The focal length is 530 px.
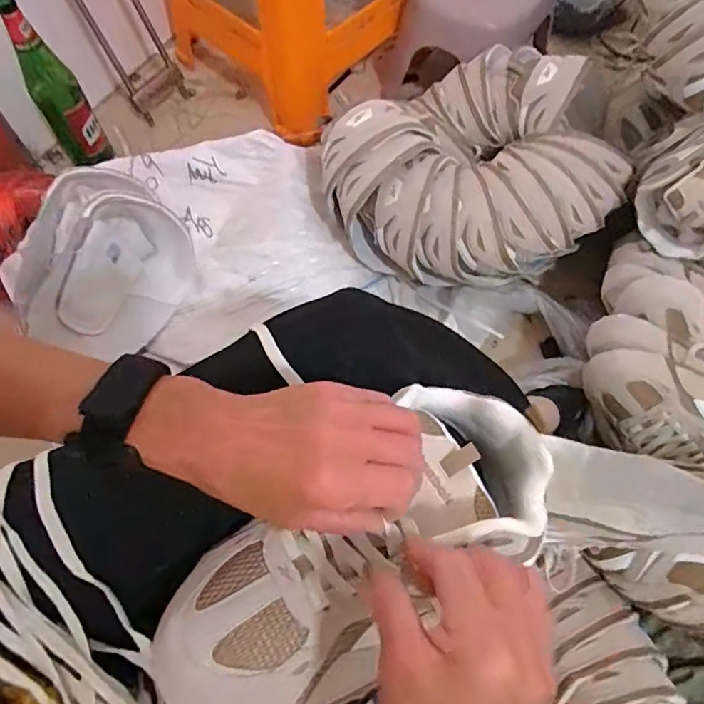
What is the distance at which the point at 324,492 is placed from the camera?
24.2 centimetres

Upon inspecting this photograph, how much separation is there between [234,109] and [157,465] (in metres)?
0.913

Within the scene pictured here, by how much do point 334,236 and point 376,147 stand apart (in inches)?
4.91

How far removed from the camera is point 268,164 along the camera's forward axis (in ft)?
2.511

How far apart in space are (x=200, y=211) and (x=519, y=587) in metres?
0.674

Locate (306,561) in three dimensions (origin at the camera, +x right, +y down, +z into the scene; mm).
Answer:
(-26, 119, 302)

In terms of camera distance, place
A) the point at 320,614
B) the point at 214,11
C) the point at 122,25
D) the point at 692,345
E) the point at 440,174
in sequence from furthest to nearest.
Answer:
the point at 214,11 → the point at 122,25 → the point at 440,174 → the point at 692,345 → the point at 320,614

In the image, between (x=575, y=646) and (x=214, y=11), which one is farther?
(x=214, y=11)

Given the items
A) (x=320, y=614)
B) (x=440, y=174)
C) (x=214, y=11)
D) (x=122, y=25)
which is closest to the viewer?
(x=320, y=614)

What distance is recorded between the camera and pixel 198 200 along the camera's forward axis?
2.507 ft

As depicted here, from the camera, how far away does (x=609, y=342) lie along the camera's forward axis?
24.61 inches

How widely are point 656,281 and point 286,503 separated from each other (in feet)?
1.819

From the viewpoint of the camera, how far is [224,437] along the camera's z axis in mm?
250

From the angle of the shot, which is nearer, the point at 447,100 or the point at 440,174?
the point at 440,174

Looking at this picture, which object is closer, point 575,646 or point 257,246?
point 575,646

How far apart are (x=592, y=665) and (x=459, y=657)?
1.241 ft

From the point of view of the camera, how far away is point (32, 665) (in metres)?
0.304

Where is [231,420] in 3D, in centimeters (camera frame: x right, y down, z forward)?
(-5.8, 3.3, 25.6)

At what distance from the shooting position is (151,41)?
3.282ft

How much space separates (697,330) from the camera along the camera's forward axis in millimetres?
608

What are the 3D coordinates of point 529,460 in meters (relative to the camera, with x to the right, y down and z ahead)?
(0.111, 0.068, 0.332)

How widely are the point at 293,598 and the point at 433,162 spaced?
56.3cm

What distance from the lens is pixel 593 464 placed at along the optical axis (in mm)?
560
